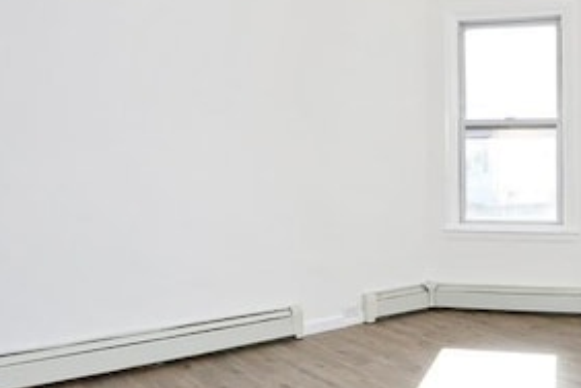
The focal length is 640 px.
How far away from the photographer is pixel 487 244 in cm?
476

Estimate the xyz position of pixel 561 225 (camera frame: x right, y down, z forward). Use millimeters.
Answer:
(2049, 248, 4522)

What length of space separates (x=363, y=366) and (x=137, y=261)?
4.76 feet

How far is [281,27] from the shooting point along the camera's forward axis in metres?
4.39

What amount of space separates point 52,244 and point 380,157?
87.0 inches

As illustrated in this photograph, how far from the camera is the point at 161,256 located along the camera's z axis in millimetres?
4066

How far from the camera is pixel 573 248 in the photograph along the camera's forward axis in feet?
14.6

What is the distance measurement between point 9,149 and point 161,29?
3.45 ft

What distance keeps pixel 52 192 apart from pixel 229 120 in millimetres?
1077

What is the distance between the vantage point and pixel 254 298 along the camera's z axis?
4334 millimetres

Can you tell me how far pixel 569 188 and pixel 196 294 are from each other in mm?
2711

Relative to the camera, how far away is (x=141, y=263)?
4.02 metres

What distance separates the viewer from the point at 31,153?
3.75 m

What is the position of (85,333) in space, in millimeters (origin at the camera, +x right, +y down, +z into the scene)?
(-1074, 760, 3876)

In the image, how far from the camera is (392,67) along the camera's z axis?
4815 millimetres

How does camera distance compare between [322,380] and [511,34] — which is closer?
[322,380]

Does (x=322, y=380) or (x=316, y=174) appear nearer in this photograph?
(x=322, y=380)

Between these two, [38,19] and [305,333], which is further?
[305,333]

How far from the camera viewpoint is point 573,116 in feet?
14.5

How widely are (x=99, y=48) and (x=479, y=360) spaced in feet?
9.21

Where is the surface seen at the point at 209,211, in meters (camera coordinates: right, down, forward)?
(-0.47, 0.10, 4.20)
